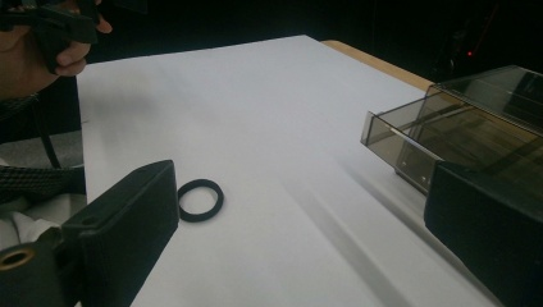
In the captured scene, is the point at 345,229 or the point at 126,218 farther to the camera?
the point at 345,229

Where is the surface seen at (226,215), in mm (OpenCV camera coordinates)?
(-40, 55, 249)

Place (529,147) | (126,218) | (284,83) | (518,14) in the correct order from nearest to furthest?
(126,218) < (529,147) < (284,83) < (518,14)

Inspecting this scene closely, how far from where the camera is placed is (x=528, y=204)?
0.217 ft

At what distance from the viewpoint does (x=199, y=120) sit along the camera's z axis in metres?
0.368

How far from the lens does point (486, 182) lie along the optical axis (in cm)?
7.7

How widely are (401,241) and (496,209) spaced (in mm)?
180

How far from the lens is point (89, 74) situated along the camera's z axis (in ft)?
1.510

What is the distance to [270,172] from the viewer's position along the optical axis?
0.295 metres

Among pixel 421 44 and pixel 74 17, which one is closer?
pixel 74 17

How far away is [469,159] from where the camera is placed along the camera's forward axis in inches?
8.63

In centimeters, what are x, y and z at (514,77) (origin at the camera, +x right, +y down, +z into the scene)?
(23.1, -7.3, 26.2)

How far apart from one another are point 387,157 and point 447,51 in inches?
72.36

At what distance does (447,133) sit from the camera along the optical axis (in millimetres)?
232

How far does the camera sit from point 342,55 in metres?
0.572

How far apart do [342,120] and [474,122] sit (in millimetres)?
175

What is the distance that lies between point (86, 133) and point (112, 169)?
0.278 ft

